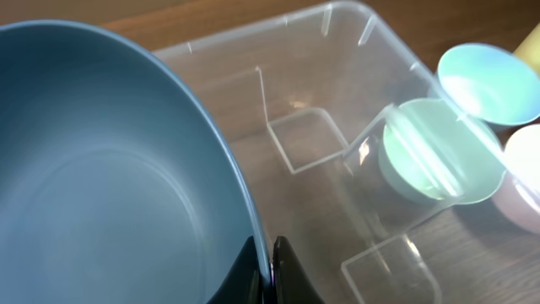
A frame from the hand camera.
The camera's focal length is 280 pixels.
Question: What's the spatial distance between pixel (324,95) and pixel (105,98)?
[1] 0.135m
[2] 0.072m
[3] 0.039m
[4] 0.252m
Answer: 4

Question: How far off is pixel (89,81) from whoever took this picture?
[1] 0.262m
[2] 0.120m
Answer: 2

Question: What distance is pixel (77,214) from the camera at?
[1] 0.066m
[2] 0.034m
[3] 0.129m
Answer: 3

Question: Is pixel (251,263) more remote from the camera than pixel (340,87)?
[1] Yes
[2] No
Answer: 2

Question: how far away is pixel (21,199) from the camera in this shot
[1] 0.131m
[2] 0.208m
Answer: 1

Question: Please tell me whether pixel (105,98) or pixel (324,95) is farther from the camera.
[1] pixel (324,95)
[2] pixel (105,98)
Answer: 1

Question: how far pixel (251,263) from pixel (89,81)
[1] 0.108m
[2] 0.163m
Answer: 1

